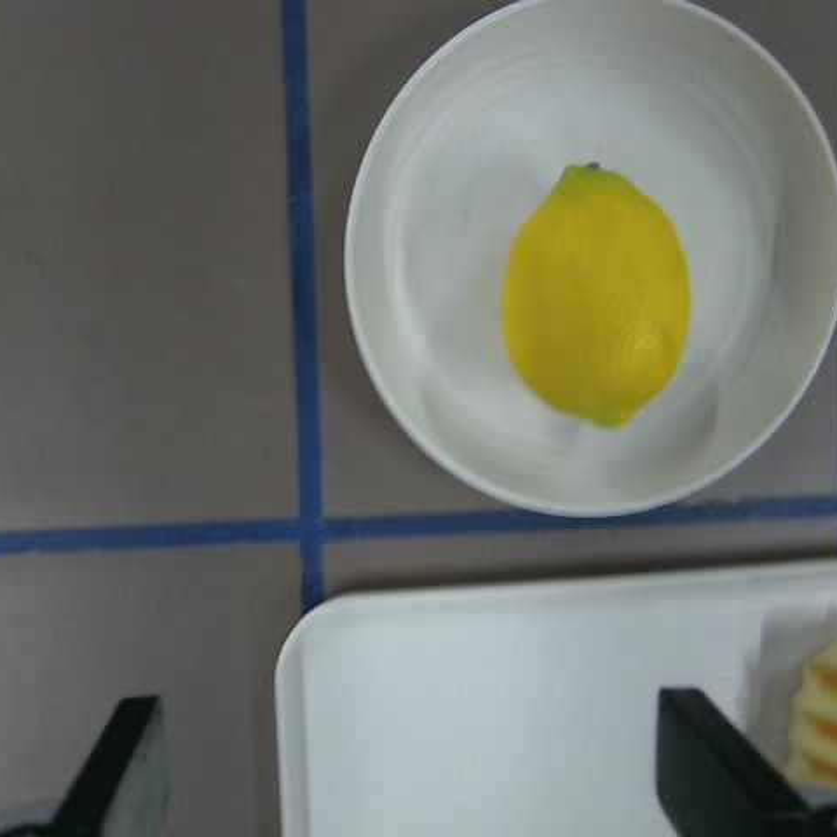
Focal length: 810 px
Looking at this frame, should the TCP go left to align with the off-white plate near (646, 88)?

No.

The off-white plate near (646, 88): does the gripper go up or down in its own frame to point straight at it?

up

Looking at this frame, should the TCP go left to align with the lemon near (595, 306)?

No.

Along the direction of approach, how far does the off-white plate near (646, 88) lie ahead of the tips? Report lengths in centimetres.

18.5

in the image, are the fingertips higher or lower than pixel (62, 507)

Lower.

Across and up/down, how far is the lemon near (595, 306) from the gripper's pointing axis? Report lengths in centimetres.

right: 7.3, then up: 8.3

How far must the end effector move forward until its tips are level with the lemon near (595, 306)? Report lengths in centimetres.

12.7

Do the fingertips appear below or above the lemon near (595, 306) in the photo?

Below.

